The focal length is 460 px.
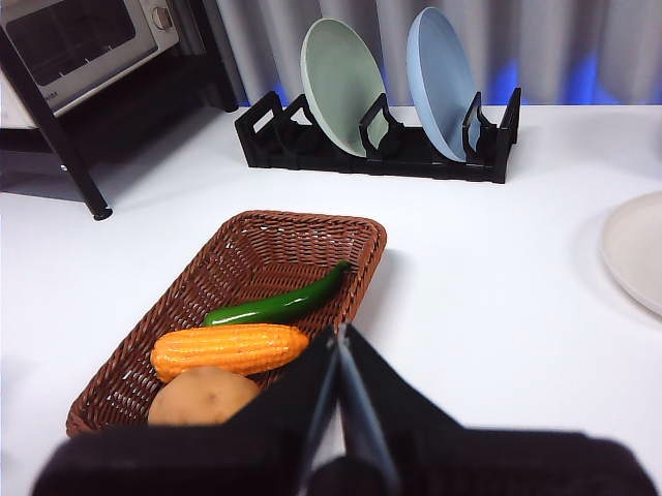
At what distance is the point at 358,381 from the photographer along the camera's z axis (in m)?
0.10

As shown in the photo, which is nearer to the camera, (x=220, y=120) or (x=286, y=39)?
(x=286, y=39)

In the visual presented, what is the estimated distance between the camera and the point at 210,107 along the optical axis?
101.2 cm

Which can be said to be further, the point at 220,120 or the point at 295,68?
the point at 220,120

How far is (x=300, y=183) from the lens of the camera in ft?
2.32

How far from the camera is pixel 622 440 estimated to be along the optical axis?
0.34 m

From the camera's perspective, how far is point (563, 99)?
75.8cm

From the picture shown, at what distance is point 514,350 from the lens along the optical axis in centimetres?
41.7

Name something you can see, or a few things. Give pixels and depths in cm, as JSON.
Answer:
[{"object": "tan potato", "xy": [204, 398], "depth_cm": 34.7}, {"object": "green cucumber", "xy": [276, 304], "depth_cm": 45.1}, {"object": "black dish rack", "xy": [383, 144], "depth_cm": 69.9}, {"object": "basket", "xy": [248, 265], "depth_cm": 54.0}, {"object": "orange corn", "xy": [229, 348], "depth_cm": 40.1}]

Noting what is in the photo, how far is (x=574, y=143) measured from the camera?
2.157 ft

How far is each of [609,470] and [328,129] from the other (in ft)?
2.01

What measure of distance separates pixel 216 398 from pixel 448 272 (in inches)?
10.92

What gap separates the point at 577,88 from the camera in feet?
2.46

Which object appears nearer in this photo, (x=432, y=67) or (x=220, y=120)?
(x=432, y=67)

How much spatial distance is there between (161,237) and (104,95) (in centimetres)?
32.3

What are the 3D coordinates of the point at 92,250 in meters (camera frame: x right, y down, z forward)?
(-0.348, 0.005, 0.661)

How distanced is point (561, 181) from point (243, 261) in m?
0.41

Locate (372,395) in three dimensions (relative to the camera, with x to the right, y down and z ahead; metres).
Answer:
(0.006, 0.028, 0.089)
